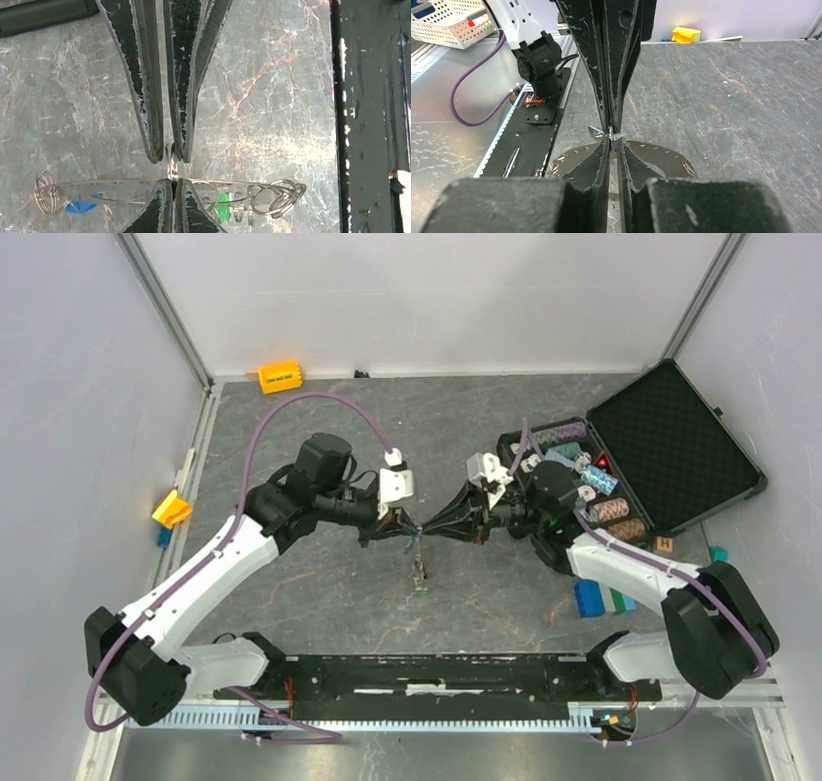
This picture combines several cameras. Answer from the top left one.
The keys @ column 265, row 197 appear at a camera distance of 0.364 m.
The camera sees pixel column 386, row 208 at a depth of 0.367 m.
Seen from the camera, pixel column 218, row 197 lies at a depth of 0.362 m.
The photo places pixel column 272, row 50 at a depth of 0.407 m.
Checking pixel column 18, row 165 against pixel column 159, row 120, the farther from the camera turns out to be pixel column 18, row 165.
